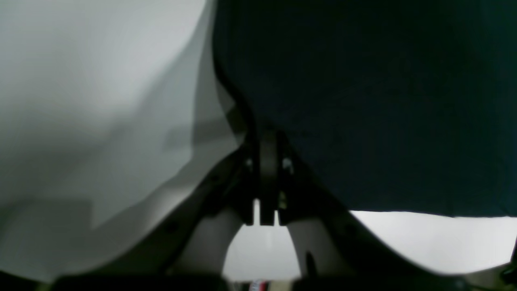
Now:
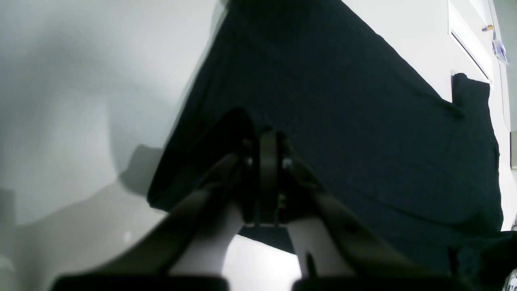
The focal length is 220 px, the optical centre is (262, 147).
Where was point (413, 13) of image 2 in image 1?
out of view
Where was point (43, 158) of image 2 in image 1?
out of view
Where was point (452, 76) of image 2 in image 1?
out of view
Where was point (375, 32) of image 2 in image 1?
out of view
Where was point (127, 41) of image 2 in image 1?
out of view
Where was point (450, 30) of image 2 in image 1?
out of view
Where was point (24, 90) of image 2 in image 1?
out of view
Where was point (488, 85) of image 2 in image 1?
out of view
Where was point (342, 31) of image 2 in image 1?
out of view
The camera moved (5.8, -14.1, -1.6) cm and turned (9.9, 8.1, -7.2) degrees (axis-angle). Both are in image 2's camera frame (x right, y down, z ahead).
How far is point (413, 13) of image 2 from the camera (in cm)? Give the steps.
In image 1: out of view, so can't triangulate
Depth by eye ≈ 36.8 cm
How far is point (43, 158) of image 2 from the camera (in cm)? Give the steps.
In image 1: out of view, so can't triangulate
Depth by eye ≈ 14.8 cm
